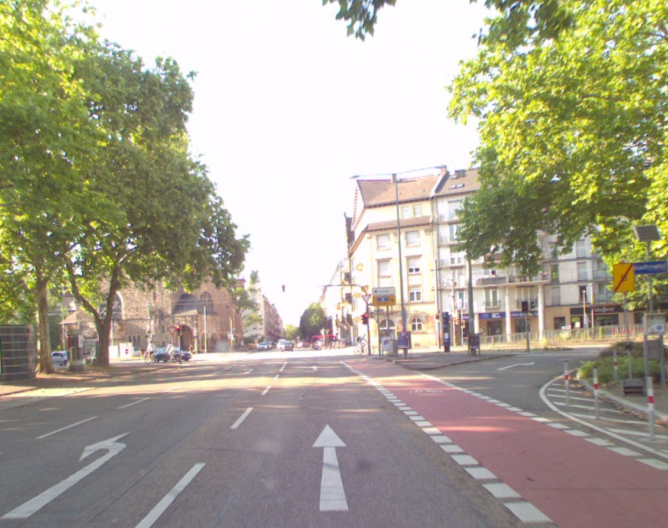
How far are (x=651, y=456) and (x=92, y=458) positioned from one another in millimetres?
7008

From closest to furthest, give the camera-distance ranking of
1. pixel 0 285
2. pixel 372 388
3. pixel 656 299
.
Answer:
1. pixel 372 388
2. pixel 0 285
3. pixel 656 299

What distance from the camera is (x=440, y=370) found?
2285 cm

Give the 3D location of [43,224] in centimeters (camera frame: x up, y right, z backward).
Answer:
(171, -1327, -2622)

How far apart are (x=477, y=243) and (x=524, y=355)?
7461 millimetres

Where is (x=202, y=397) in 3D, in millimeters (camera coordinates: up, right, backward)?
(-3659, -3660, -15524)

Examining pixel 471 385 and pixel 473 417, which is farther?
pixel 471 385

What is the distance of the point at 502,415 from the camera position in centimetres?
1033

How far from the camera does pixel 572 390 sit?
46.4 ft

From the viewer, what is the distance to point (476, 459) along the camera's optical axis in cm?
683

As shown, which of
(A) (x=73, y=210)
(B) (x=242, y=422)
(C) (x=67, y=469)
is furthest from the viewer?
(A) (x=73, y=210)

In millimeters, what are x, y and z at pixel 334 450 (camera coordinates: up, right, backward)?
(-2451, 3, -7367)

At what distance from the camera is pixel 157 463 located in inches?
265

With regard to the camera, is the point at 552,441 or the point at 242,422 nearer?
the point at 552,441

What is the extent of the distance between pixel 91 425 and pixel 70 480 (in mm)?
4875

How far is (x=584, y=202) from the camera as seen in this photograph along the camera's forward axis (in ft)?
78.0

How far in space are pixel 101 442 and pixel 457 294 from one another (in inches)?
2607

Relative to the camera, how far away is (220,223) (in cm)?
4238

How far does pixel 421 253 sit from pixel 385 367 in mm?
48603

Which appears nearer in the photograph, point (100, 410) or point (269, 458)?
point (269, 458)

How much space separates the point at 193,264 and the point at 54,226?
13634 millimetres

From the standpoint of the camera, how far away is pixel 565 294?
71224 mm

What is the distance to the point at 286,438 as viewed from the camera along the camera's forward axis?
8.36 m
